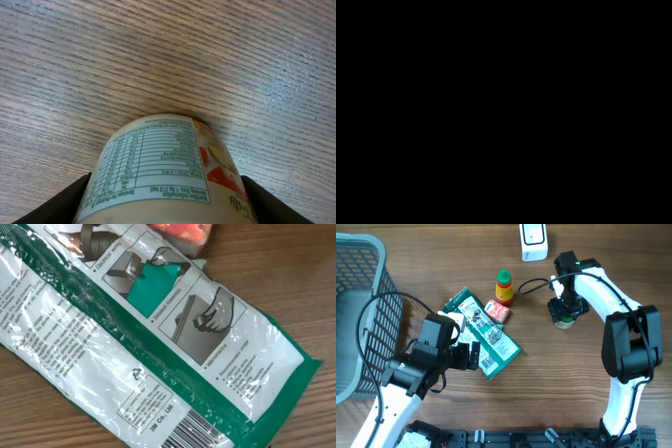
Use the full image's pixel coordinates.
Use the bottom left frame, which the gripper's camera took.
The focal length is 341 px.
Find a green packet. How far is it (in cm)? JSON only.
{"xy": [98, 338], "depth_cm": 21.9}
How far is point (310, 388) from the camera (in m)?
0.282
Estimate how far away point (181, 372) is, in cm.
22.4
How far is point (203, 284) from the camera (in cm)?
22.2
